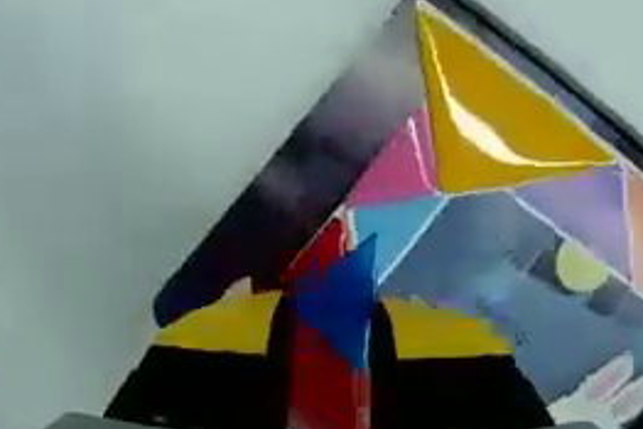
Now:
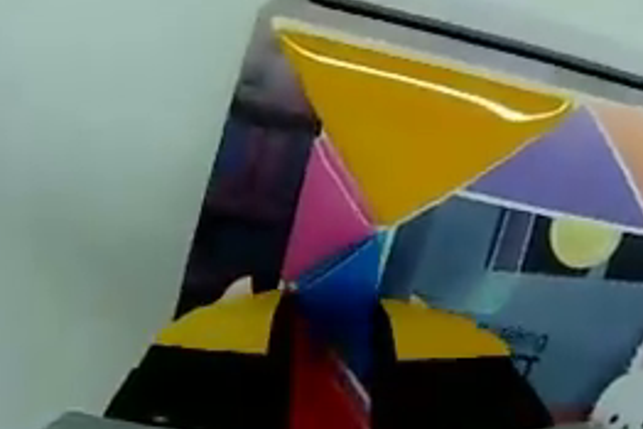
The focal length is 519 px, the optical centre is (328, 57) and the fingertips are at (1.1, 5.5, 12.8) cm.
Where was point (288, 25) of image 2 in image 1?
[430, 12]
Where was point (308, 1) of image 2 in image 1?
[451, 0]
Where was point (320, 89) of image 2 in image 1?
[438, 66]
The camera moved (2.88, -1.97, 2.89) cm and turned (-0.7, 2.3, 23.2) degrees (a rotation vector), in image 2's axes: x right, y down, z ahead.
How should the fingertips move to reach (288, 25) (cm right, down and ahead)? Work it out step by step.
Same point in image 1: (430, 12)
Lens distortion: small
Corrected for the turn = (430, 12) rotated by (0.7, -2.3, -23.2) degrees = (382, -26)
Parallax in x = 382 − 288 = 94 px
Pixels from centre = 382 − 328 = 54 px
Depth = (focal length × move right − pixels from centre × move ahead) / parallax = (519 × 2.88 − 54 × 2.89) / 94 = (1494.72 − 156.06) / 94 = 1338.66 / 94 = 14.2 cm
Right of the camera = (x − centre x) × depth / focal length = (288 − 328) × 14.2 / 519 = -1.1 cm
Down from the camera = (y − centre y) × depth / focal length = (25 − 57) × 14.2 / 519 = -0.9 cm
From the fingertips = (right, down, depth) − fingertips = (-1.1, -0.9, 14.2) − (1.1, 5.5, 12.8) = (-2.2, -6.4, 1.4) cm
Between the fingers? no
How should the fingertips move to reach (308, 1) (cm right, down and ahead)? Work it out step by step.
Same point in image 1: (451, 0)
Lens distortion: small
Corrected for the turn = (451, 0) rotated by (0.7, -2.3, -23.2) degrees = (397, -45)
Parallax in x = 397 − 308 = 89 px
Pixels from centre = 397 − 328 = 69 px
Depth = (focal length × move right − pixels from centre × move ahead) / parallax = (519 × 2.88 − 69 × 2.89) / 89 = (1494.72 − 199.41) / 89 = 1295.31 / 89 = 14.6 cm
Right of the camera = (x − centre x) × depth / focal length = (308 − 328) × 14.6 / 519 = -0.6 cm
Down from the camera = (y − centre y) × depth / focal length = (1 − 57) × 14.6 / 519 = -1.6 cm
From the fingertips = (right, down, depth) − fingertips = (-0.6, -1.6, 14.6) − (1.1, 5.5, 12.8) = (-1.7, -7.1, 1.8) cm
Between the fingers? no
